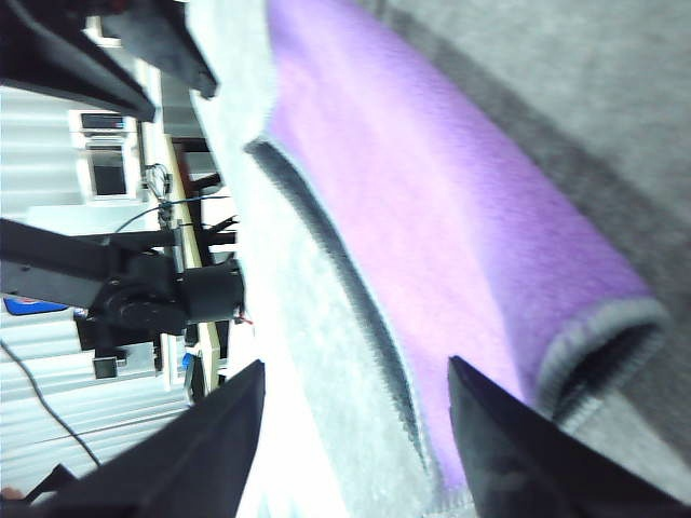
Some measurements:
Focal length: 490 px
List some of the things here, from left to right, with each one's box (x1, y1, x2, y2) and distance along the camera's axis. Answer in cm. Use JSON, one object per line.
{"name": "purple cloth", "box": [269, 0, 648, 488], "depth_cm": 15.3}
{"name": "gray cloth", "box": [360, 0, 691, 501], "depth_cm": 11.4}

